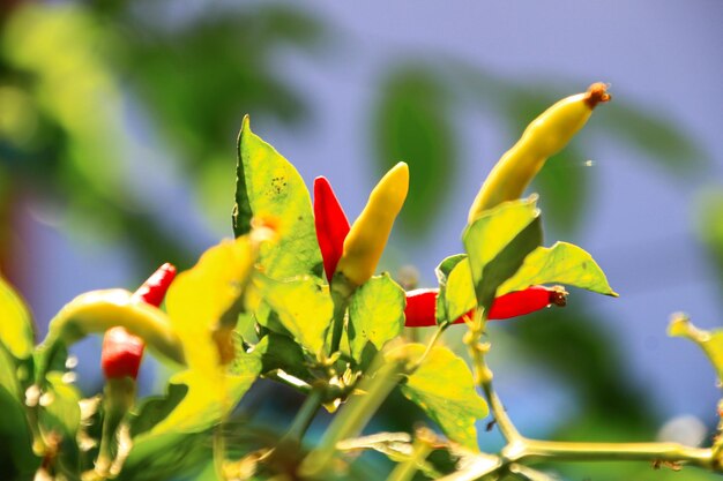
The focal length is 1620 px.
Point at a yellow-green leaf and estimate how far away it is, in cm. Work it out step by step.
Position in the image: (198, 338)
Endpoints: (198, 430), (221, 243)
Size in the image = sqrt((221 - 198)**2 + (430 - 243)**2) = 188 px
Actual size ~ 4.2 cm
Distance from the camera = focal length * actual size / size in the image = 1620 * 4.2 / 188 = 36.2 cm
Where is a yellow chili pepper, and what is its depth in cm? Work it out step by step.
Position in the image: (536, 148)
Endpoints: (469, 222), (602, 83)
Size in the image = sqrt((602 - 469)**2 + (222 - 83)**2) = 192 px
Actual size ~ 5.1 cm
Distance from the camera = focal length * actual size / size in the image = 1620 * 5.1 / 192 = 43.0 cm
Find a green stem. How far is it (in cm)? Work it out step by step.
Position in the image: (616, 453)
Endpoints: (519, 451), (713, 458)
Size in the image = sqrt((713 - 519)**2 + (458 - 451)**2) = 194 px
Actual size ~ 4.9 cm
Distance from the camera = focal length * actual size / size in the image = 1620 * 4.9 / 194 = 40.9 cm
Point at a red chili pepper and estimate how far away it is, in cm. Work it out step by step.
Position in the image: (498, 308)
Endpoints: (404, 310), (566, 298)
Size in the image = sqrt((566 - 404)**2 + (310 - 298)**2) = 162 px
Actual size ~ 4.5 cm
Distance from the camera = focal length * actual size / size in the image = 1620 * 4.5 / 162 = 45.0 cm
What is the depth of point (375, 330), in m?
0.421
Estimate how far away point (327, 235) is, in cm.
45.3
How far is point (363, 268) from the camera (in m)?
0.435
